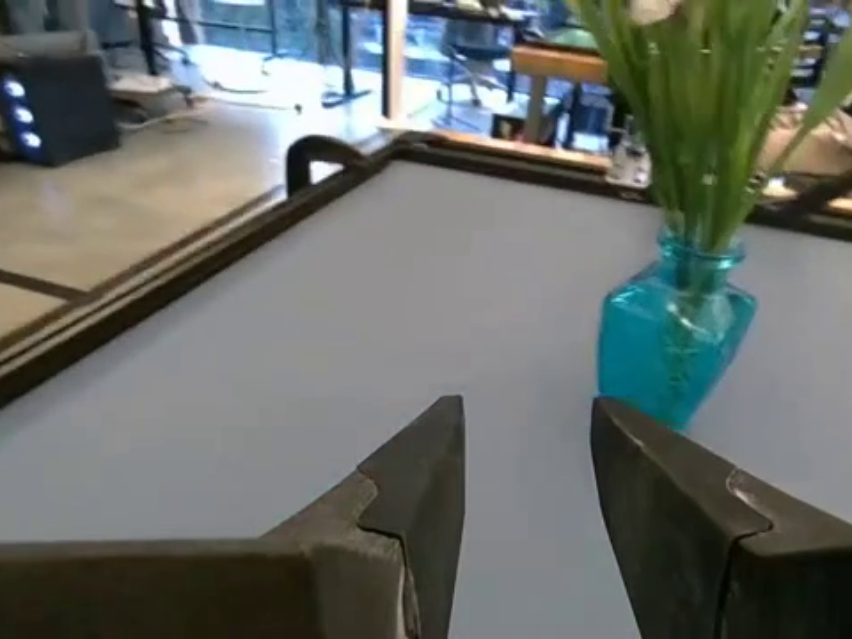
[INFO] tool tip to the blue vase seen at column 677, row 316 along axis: 7 inches
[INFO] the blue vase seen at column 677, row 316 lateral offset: right 4 inches
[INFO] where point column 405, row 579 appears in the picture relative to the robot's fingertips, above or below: below
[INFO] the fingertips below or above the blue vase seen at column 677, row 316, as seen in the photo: below
